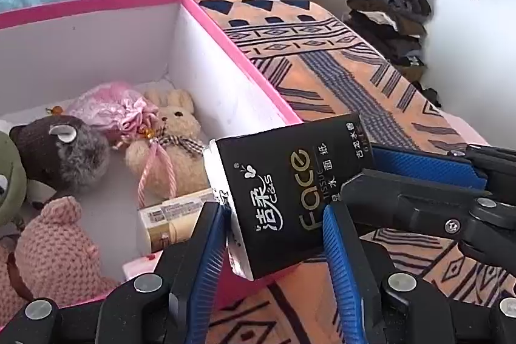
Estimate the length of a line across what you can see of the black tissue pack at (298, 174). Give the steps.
True size ≈ 4.5 cm
Edge pixels: (289, 126), (315, 255)
Size in pixels = √((315 − 289)² + (255 − 126)²) = 132 px
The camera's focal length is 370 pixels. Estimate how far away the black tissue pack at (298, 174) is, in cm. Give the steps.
Distance = focal length × true size / size in pixels = 370 × 4.5 / 132 = 12.6 cm
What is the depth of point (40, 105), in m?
0.301
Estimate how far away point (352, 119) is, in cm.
13.8
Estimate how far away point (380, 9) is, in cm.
153.6
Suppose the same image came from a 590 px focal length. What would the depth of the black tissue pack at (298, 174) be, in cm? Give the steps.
Distance = focal length × true size / size in pixels = 590 × 4.5 / 132 = 20.1 cm
